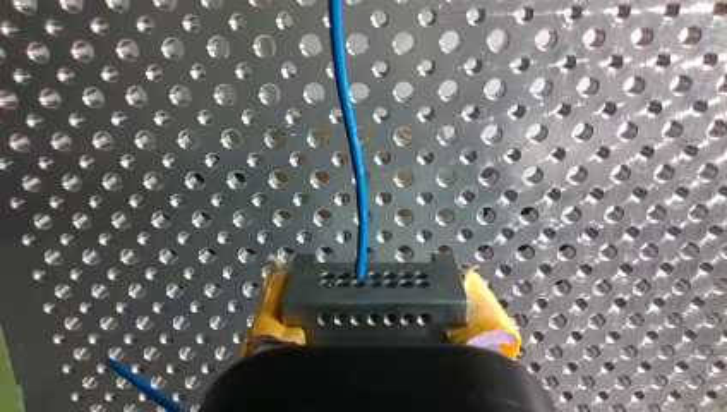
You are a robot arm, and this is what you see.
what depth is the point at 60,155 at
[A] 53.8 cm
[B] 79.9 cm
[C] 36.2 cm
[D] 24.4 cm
[D]
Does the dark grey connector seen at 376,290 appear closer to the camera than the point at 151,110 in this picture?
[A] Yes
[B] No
[A]
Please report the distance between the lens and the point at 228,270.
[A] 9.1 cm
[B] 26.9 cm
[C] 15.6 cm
[B]
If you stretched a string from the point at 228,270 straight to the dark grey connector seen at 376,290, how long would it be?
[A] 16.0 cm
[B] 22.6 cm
[A]
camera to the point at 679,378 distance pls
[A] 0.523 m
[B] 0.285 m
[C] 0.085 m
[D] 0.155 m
[B]
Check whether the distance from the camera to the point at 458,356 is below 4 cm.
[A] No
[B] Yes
[A]
